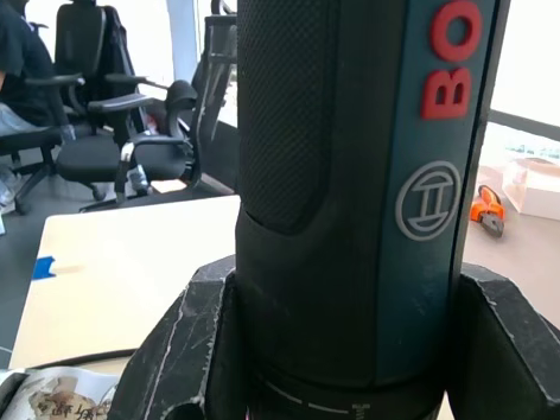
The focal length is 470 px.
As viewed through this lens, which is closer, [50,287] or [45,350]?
[45,350]

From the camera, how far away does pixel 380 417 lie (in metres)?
0.072

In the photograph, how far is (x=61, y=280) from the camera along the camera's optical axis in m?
0.457

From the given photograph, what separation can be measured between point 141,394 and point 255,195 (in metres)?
0.030

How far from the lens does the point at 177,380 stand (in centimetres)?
5.9

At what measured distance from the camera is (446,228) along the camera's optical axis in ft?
0.208

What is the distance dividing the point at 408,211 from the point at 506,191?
62.1 cm

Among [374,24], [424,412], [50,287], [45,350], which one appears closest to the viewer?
[374,24]

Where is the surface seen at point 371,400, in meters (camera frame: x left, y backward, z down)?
(-0.014, -0.071, 0.030)

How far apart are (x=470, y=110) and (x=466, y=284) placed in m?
0.030

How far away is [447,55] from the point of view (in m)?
0.056

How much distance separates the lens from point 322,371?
0.230 ft

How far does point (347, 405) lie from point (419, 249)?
0.091ft

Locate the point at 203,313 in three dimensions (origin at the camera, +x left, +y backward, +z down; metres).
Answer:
(0.011, -0.070, 0.016)

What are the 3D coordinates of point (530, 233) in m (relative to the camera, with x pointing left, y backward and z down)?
(-0.305, -0.545, 0.028)

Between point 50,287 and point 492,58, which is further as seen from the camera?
point 50,287

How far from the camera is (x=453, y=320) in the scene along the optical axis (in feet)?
0.246

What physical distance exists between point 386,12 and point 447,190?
2.4 cm

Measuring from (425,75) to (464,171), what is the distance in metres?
0.014

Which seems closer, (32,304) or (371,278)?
(371,278)

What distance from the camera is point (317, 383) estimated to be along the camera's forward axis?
0.071m

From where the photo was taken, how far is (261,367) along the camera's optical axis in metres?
0.075

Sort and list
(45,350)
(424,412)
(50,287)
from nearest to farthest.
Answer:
(424,412) < (45,350) < (50,287)
